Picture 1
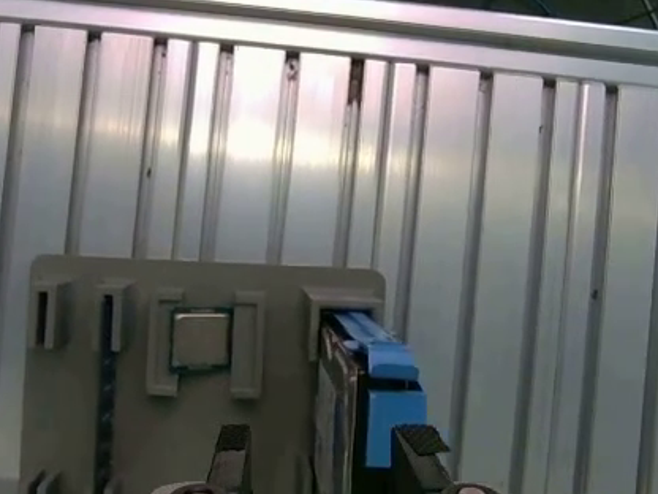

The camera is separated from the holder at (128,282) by 14 inches.
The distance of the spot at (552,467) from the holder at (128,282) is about 11 inches.
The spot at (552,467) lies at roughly 16 inches from the camera.
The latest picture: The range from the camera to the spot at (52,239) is 14 inches.
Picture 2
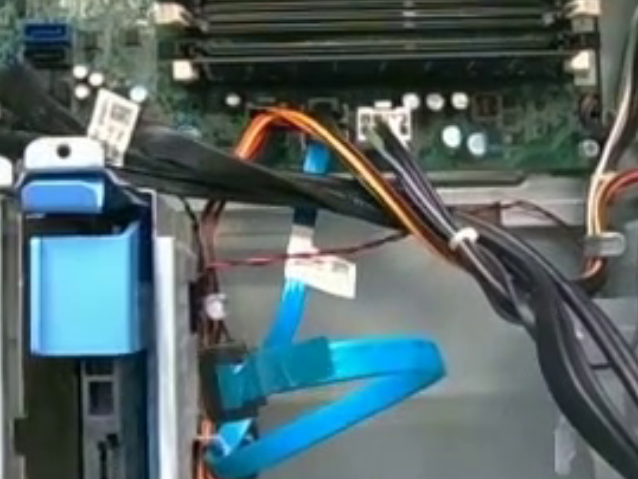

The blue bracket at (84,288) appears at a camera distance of 8 inches.
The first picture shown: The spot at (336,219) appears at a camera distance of 15 inches.
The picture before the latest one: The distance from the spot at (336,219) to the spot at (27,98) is 8 inches.
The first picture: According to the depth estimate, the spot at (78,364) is 14 inches from the camera.
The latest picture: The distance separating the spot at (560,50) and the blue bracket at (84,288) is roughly 8 inches.
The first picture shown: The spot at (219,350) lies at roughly 14 inches from the camera.
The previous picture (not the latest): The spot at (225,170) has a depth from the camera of 15 inches.
